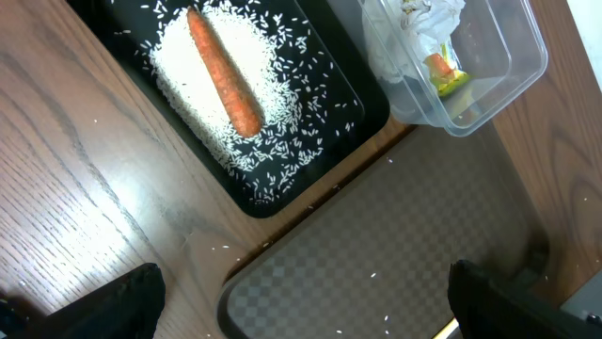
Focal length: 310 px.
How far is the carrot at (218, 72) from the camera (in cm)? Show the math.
Actual span ≈ 2.3 cm
Edges: (211, 77), (232, 65)
Apparent span = √((232 - 211)² + (77 - 65)²) = 24 px
Depth = focal length × actual span / apparent span = 310 × 2.3 / 24 = 29.7 cm
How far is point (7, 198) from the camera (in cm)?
27.7
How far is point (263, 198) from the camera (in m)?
0.333
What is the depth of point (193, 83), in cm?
29.9
